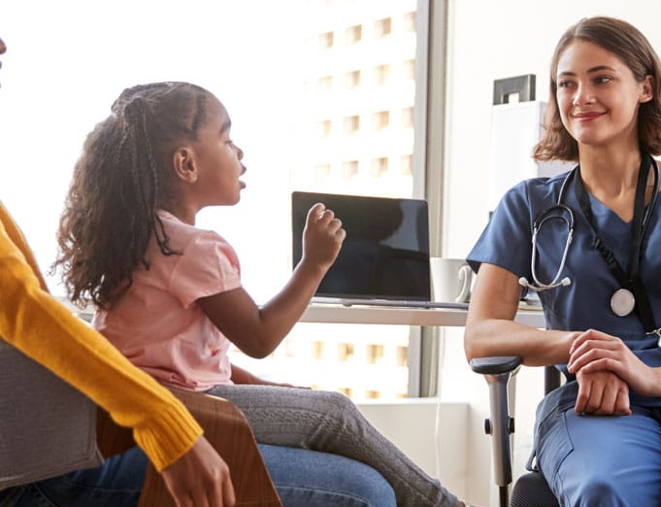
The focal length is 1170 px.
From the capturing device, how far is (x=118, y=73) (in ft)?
10.4

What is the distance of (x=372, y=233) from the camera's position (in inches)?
110

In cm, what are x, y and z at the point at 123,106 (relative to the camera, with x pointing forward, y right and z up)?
(173, -31, 22)

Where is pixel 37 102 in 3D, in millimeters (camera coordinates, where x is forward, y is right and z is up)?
(3030, -764, 394)

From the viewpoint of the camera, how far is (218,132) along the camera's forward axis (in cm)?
176

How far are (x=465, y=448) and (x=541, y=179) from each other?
1.59m

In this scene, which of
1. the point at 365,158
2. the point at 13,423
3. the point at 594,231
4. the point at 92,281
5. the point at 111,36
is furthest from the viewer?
the point at 365,158

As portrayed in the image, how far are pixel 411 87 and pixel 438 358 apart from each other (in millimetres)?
882

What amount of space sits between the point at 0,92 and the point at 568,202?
1.57 metres

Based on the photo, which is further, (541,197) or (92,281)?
(541,197)

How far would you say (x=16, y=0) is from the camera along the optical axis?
119 inches

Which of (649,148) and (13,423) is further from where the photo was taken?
(649,148)

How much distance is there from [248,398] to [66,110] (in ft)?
5.64

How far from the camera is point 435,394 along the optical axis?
3.78 metres

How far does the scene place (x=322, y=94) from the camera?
12.1ft

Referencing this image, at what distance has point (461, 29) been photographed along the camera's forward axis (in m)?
3.70

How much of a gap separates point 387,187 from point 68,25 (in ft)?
3.89

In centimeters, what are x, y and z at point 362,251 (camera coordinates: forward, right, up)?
(277, 8, 1)

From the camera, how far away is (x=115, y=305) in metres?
1.61

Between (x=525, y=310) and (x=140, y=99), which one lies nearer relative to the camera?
(x=140, y=99)

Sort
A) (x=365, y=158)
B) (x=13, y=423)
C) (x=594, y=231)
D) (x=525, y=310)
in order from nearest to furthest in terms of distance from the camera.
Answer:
(x=13, y=423)
(x=594, y=231)
(x=525, y=310)
(x=365, y=158)

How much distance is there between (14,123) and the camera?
118 inches

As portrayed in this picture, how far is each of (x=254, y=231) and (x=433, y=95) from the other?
0.80m
